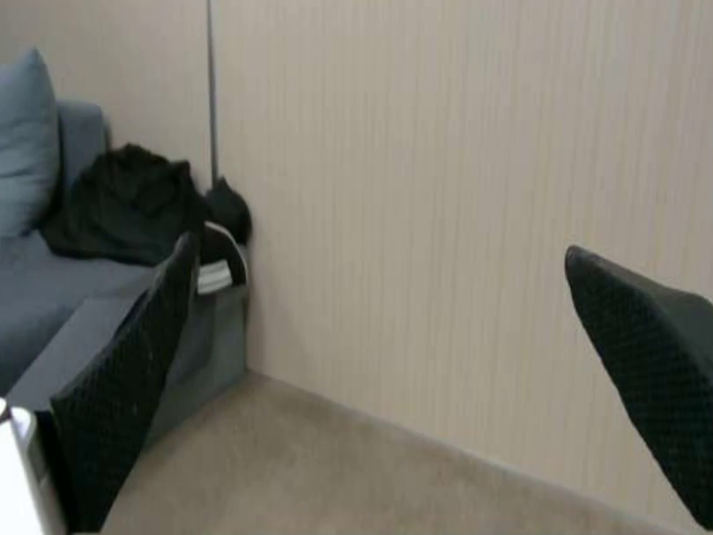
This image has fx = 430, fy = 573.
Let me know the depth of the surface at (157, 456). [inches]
36 in
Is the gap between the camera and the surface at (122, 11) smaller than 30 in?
No
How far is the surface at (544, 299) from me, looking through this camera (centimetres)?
81 cm
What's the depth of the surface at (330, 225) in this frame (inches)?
40 in
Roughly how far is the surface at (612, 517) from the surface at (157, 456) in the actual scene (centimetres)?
90 cm
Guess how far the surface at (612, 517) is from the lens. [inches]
31 in
